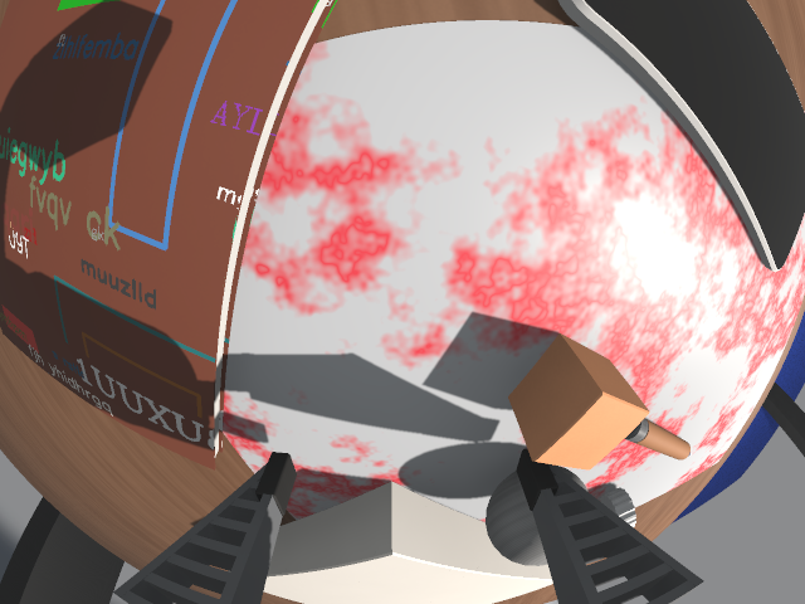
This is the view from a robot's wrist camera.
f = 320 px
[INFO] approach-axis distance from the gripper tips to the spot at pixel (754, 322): 0.4 in
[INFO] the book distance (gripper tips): 4.2 in
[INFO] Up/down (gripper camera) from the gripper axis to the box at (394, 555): down
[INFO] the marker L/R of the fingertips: right
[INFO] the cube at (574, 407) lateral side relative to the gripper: right
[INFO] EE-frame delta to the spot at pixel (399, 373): 0.1 in left; 1.3 in up; 0.3 in forward
